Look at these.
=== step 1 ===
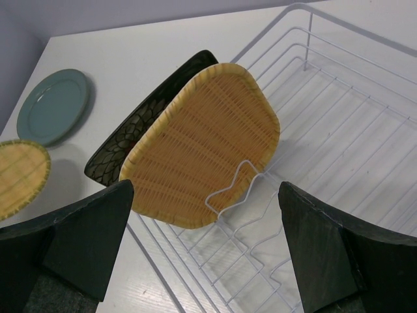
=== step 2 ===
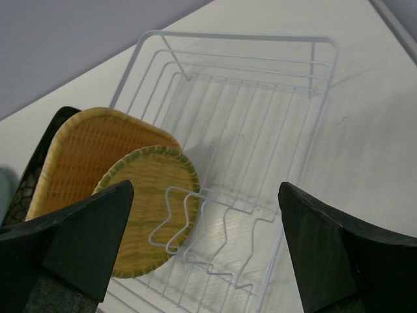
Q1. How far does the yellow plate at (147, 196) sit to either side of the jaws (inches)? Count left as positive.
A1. +3.2

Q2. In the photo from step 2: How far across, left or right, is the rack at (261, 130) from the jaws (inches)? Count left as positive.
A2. -3.2

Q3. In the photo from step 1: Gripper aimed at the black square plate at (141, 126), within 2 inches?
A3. Nope

